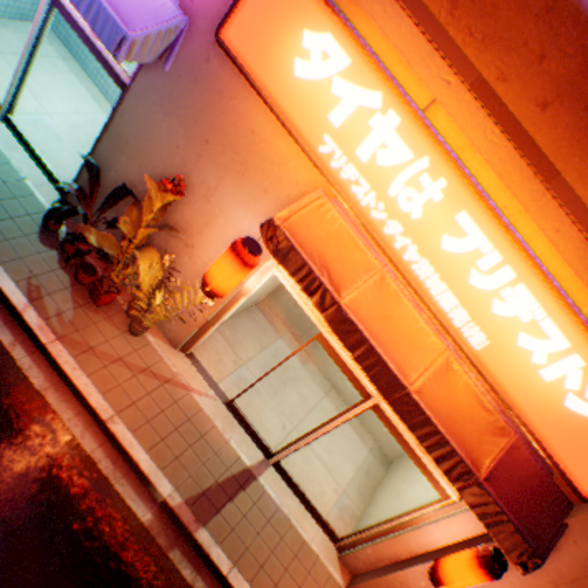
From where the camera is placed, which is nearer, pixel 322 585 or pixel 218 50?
pixel 218 50

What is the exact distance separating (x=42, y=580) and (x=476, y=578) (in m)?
5.33

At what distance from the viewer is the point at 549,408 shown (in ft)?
20.4

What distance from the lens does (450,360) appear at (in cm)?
665

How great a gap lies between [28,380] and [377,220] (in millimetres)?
5054

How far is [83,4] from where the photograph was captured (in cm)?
669

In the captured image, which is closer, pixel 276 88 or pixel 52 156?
pixel 276 88

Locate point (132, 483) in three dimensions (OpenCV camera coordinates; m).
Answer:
(-2.28, 2.68, 7.00)

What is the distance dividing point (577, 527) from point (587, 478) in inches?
26.0

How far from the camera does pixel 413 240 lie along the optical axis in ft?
21.0

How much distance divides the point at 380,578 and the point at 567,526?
2936 millimetres

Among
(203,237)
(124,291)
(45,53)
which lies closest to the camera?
(203,237)

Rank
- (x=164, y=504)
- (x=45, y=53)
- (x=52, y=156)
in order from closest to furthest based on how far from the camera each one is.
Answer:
1. (x=164, y=504)
2. (x=52, y=156)
3. (x=45, y=53)

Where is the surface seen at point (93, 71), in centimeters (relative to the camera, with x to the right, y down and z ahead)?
(-437, -469, 1180)

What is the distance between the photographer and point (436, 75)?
19.0ft

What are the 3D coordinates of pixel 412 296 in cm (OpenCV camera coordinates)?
(147, 8, 692)

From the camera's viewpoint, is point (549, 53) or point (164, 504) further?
point (164, 504)

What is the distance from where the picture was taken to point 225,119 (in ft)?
23.8

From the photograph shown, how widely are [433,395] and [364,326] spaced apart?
3.91 ft

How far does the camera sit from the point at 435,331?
6.80m

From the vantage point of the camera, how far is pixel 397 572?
7.68 meters

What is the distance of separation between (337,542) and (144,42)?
7.93 m

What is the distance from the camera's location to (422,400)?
247 inches
